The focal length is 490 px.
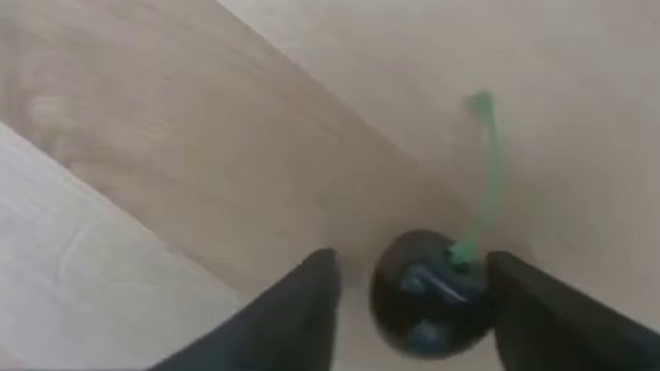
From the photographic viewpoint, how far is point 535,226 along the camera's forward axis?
0.102 metres

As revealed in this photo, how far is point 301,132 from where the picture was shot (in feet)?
0.332

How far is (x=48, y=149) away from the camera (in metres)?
0.105

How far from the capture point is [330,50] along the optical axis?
98 millimetres

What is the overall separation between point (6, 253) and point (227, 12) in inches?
2.76

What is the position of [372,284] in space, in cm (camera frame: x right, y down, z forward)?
(0.9, 2.1, 10.1)

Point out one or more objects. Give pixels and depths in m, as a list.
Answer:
- tiny dark cherry (424, 296): 0.091 m

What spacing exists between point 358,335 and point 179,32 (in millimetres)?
74

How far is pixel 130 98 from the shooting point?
4.00 inches

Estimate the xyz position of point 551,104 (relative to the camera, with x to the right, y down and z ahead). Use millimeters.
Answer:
(46, -17, 97)

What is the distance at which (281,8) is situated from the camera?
0.097 meters

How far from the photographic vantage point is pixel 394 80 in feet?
0.322

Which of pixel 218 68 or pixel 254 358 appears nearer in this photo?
pixel 254 358

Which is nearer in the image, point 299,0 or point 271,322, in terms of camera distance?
point 271,322

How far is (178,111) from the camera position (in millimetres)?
102

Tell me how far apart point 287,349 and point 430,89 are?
0.193 ft

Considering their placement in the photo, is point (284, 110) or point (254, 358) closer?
point (254, 358)

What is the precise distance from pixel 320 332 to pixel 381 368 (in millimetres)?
34
